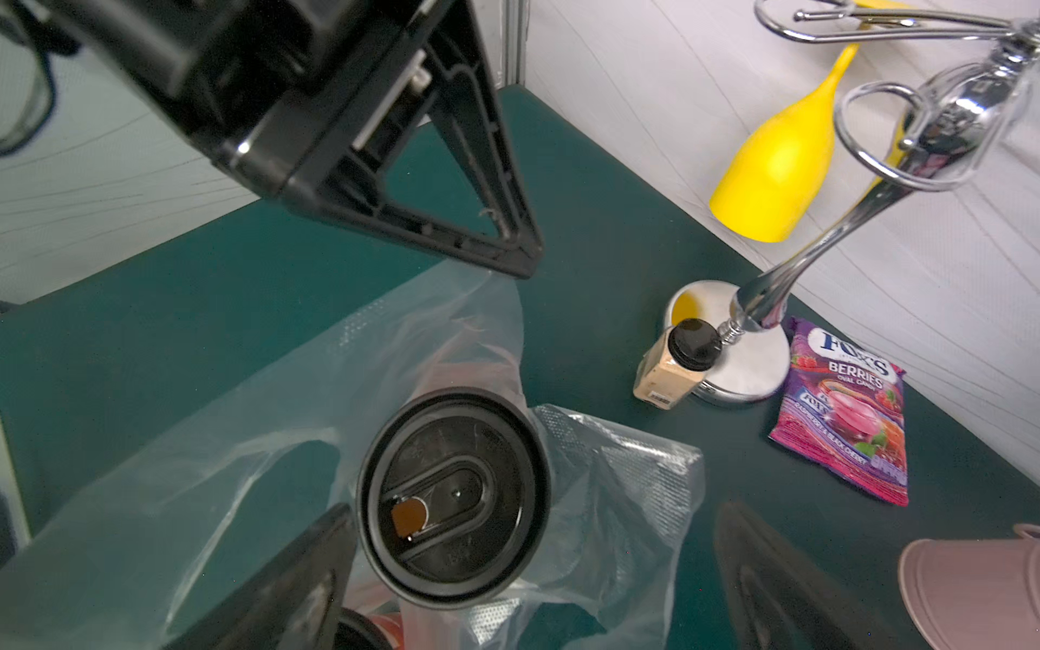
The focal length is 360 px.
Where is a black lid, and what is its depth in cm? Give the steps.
Position in the image: (695, 344)
Edges: (679, 364), (709, 324)
Size in the image = √((709 - 679)² + (364 - 324)²) = 50 px
Actual size ≈ 4.4 cm
Depth = focal length · actual size / size in the image = 360 · 4.4 / 50 = 31.7 cm
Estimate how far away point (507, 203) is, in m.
0.11
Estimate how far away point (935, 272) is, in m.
0.37
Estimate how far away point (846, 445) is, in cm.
37.2
